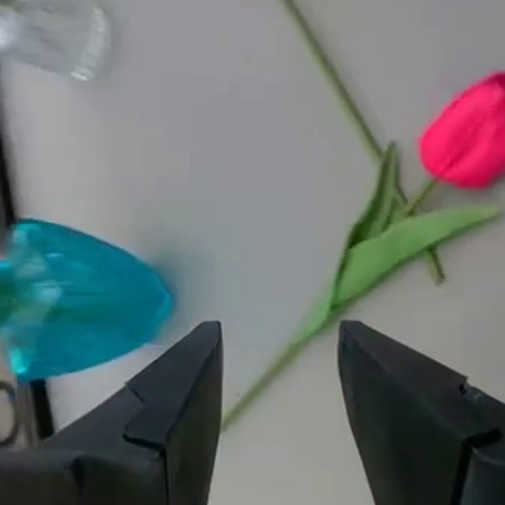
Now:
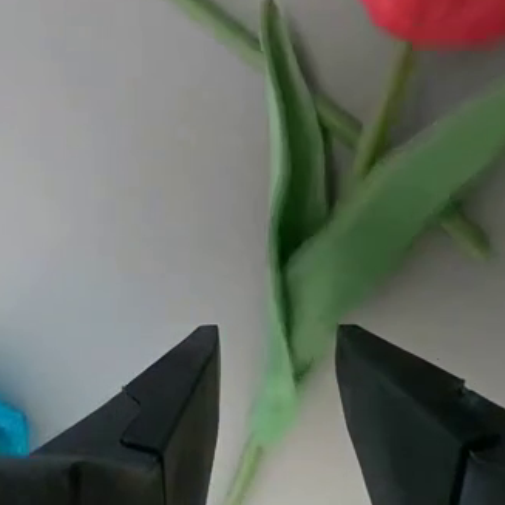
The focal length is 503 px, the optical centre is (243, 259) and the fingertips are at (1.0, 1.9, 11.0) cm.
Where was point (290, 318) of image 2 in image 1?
[341, 273]
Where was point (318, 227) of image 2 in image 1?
[373, 237]
